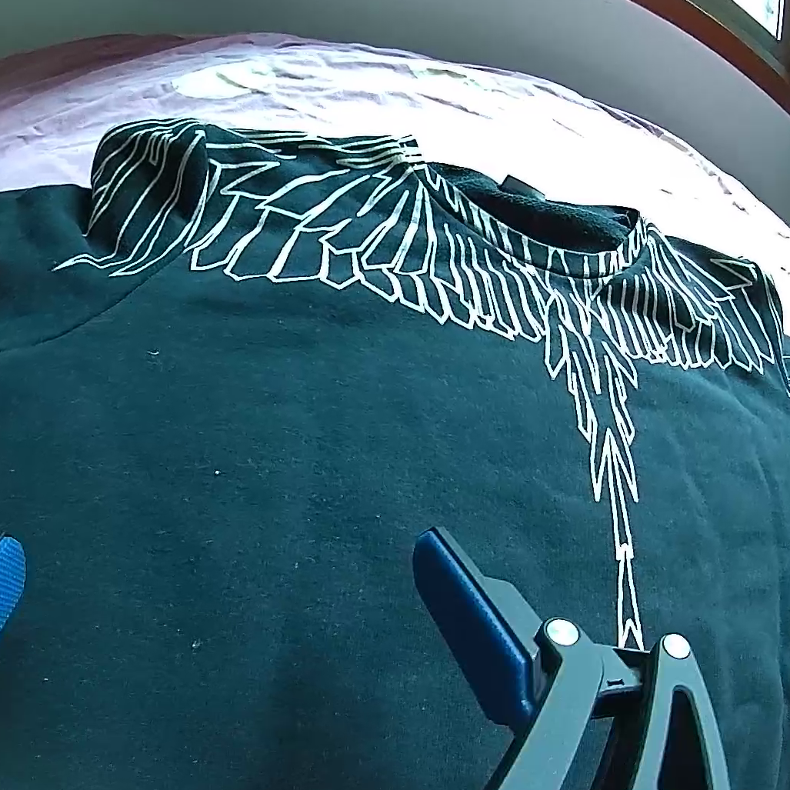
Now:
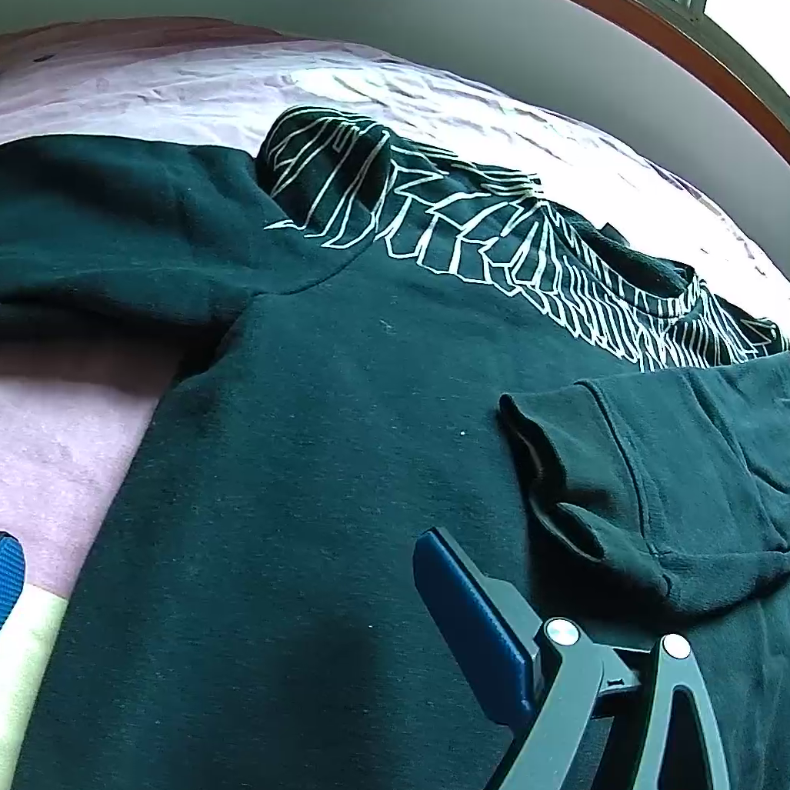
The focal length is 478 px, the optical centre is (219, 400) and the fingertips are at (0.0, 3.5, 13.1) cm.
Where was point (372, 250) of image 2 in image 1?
[172, 267]
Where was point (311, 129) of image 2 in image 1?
[125, 148]
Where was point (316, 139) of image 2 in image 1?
[131, 157]
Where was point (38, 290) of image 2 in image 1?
out of view
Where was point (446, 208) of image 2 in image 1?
[282, 199]
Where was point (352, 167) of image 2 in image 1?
[170, 178]
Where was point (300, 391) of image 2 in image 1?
[25, 445]
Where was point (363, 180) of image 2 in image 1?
[180, 190]
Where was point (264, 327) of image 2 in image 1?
out of view
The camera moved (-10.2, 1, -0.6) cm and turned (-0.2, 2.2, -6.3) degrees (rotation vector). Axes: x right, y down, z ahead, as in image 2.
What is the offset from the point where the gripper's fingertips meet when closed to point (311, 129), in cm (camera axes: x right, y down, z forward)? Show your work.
In image 1: (125, 148)
Lens distortion: too large to triangulate
Depth by eye ≈ 25.1 cm
Right of the camera ≈ 5.5 cm
Down from the camera ≈ -16.3 cm
From the fingertips = (right, down, depth) − fingertips = (5.5, -16.3, 25.1) − (0.0, 3.5, 13.1) = (5.5, -19.8, 12.0) cm
Would the fingertips close on that exact spot? no
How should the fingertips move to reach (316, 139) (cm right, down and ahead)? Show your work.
In image 1: (131, 157)
Lens distortion: too large to triangulate
Depth by eye ≈ 25.1 cm
Right of the camera ≈ 5.8 cm
Down from the camera ≈ -15.5 cm
From the fingertips = (right, down, depth) − fingertips = (5.8, -15.5, 25.1) − (0.0, 3.5, 13.1) = (5.8, -19.0, 12.0) cm
Would the fingertips close on that exact spot? no
